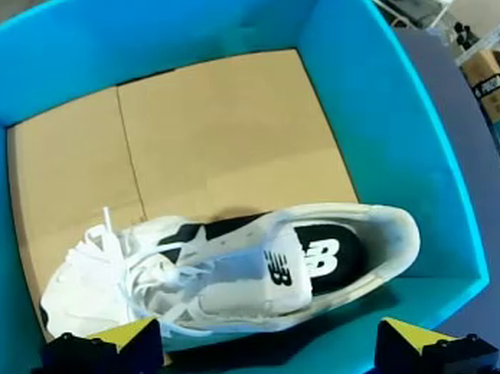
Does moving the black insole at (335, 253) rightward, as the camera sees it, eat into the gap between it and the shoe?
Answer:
no
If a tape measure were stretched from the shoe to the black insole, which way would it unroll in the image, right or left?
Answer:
right
